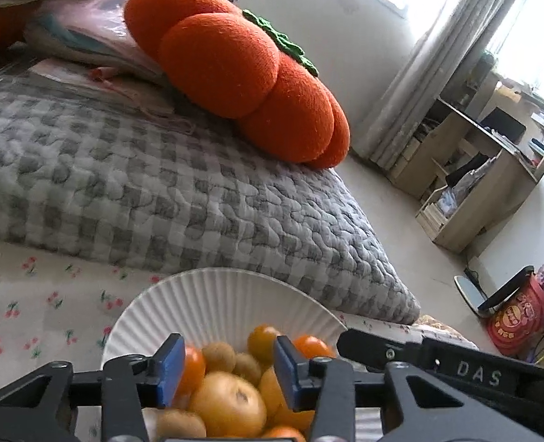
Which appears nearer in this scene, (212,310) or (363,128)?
(212,310)

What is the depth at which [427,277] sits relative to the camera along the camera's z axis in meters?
1.495

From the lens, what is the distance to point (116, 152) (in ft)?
0.923

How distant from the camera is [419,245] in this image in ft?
5.650

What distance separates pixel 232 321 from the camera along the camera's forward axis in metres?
0.258

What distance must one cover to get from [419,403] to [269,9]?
7.422 ft

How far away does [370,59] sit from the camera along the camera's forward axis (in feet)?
6.923

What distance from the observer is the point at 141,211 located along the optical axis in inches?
10.67

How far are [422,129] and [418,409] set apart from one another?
2.449 meters

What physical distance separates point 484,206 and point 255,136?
1848 mm

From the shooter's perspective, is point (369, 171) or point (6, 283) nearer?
point (6, 283)

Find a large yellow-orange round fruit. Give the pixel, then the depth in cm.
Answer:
(229, 404), 18.0 cm

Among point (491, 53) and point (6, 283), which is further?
point (491, 53)

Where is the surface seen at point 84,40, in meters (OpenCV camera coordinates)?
(-0.236, -0.251, 0.369)

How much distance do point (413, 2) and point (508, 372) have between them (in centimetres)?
257.7

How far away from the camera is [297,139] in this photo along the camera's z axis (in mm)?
394

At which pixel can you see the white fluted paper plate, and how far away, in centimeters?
(221,294), 26.1 centimeters

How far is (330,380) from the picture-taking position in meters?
0.087

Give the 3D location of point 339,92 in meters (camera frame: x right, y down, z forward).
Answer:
(0.474, -0.878, 2.238)
